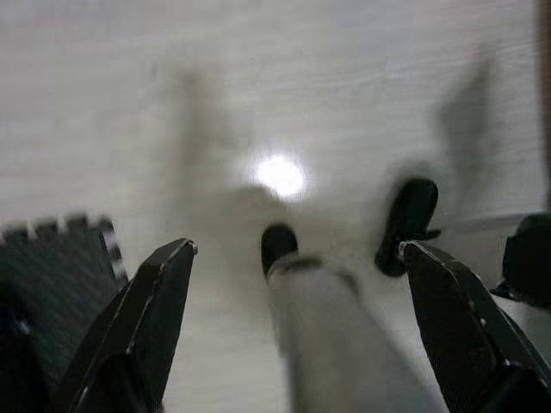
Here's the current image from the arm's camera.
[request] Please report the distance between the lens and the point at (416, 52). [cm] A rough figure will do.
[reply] 59 centimeters
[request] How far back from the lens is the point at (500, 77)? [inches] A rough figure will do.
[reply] 24 inches
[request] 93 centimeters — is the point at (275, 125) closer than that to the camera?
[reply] yes
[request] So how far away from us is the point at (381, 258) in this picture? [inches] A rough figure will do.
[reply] 24 inches
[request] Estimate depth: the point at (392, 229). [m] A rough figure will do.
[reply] 0.60 meters
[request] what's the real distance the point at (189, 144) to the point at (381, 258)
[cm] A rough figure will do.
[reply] 38 centimeters
